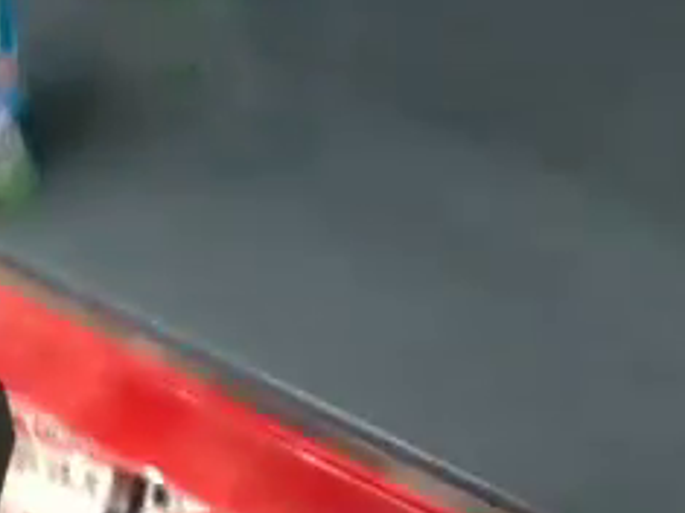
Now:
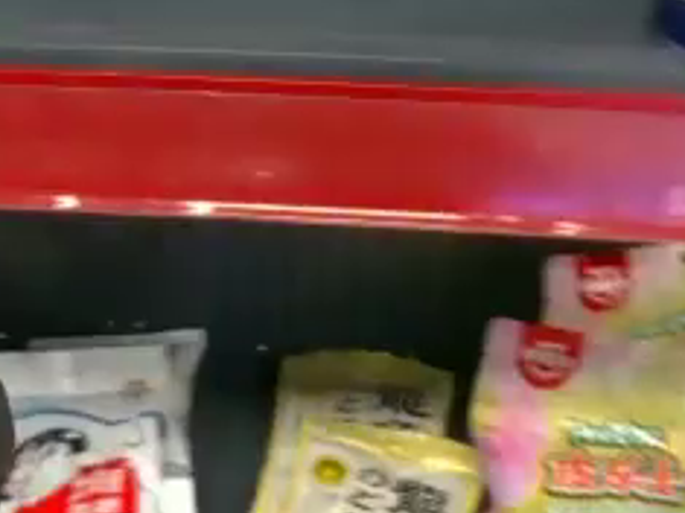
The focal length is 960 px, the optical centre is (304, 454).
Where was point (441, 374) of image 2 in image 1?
out of view
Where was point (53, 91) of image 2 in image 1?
[321, 492]
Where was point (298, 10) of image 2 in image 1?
[584, 467]
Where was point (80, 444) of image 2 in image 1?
hidden
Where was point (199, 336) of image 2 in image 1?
hidden
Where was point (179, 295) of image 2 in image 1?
hidden
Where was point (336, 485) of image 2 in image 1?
out of view
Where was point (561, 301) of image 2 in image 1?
out of view
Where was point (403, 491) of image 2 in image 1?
out of view
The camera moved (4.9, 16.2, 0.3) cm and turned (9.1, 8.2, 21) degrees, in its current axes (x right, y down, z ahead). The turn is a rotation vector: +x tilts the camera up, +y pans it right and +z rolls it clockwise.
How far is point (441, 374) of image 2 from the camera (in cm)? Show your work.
Match in image 1: out of view, so can't triangulate
Estimated depth ≈ 75.0 cm
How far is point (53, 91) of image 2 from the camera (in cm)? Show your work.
Match in image 1: (321, 492)
Lens distortion: small
Without the rotation = (321, 492) rotated by (-9.1, -8.2, -21) degrees = (226, 661)
Shift in y = 661 - 91 = 570 px
Pixels from centre = 661 - 454 = 207 px
Depth = (focal length · move down - pixels from centre · move ahead) / shift = (960 · 16.2 - 207 · 0.3) / 570 = (15552 - 62.1) / 570 = 15489.9 / 570 = 27.2 cm
